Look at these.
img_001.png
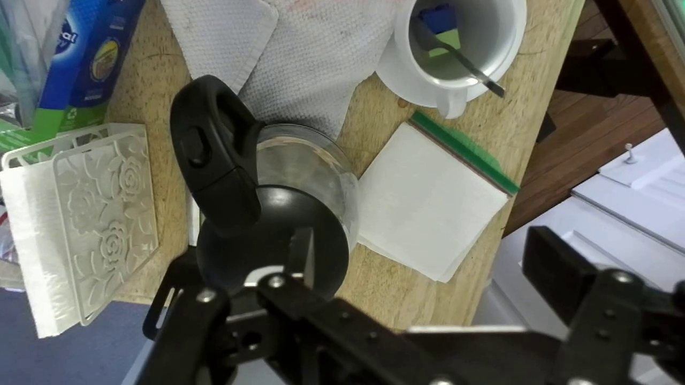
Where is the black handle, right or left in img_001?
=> left
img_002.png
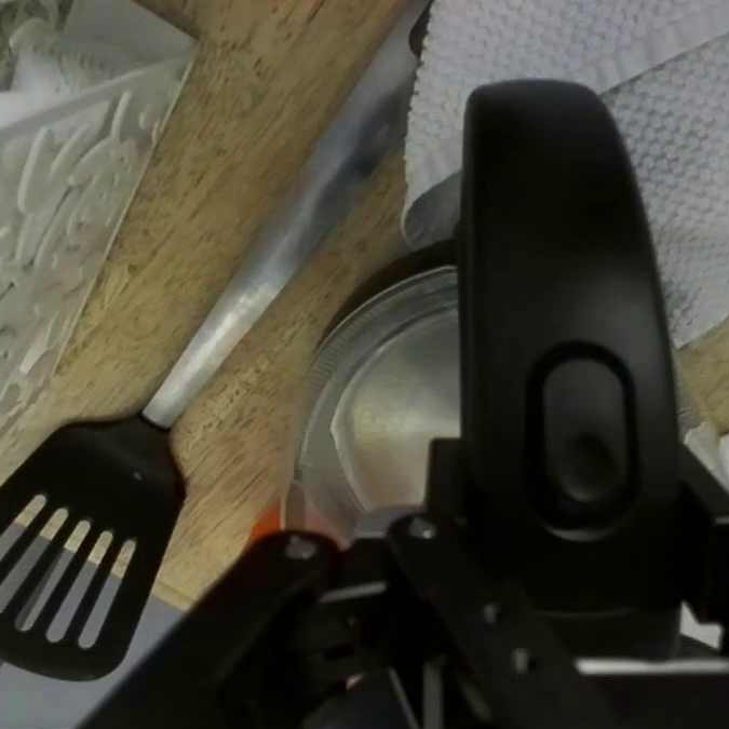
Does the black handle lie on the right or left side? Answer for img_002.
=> right
